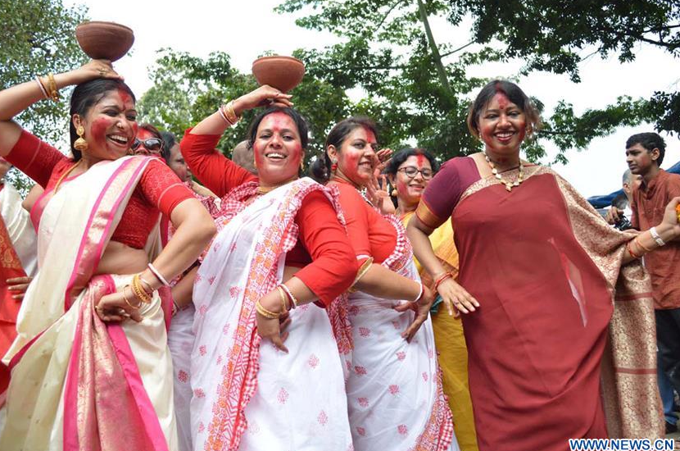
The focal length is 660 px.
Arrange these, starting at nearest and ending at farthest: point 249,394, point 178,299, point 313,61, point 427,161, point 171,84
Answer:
point 249,394 < point 178,299 < point 427,161 < point 313,61 < point 171,84

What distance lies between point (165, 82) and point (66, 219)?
31.1 m

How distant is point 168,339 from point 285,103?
4.46ft

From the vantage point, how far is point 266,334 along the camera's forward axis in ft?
9.05

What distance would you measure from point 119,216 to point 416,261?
2247mm

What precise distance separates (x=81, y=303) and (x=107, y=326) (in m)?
0.14

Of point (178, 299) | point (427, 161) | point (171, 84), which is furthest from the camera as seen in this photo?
point (171, 84)

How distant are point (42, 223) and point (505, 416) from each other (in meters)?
2.36

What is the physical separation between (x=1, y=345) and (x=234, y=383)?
1.19 metres

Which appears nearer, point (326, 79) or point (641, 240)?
point (641, 240)

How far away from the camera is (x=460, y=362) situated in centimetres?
405

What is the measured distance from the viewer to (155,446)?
246 cm

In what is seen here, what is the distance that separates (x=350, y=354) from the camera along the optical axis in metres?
3.30

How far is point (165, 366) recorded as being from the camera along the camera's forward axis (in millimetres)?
2685

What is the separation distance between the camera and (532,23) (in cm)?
948

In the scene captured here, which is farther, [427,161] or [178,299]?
[427,161]

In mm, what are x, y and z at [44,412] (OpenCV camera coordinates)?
(-1113, 706, 2463)

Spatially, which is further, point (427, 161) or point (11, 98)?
point (427, 161)

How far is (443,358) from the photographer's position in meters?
4.09

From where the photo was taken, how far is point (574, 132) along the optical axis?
11856 millimetres

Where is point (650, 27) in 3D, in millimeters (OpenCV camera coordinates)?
(4232, -2694, 8999)

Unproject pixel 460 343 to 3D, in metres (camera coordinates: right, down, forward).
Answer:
(0.75, 0.73, 4.10)

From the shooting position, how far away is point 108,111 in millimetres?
2874
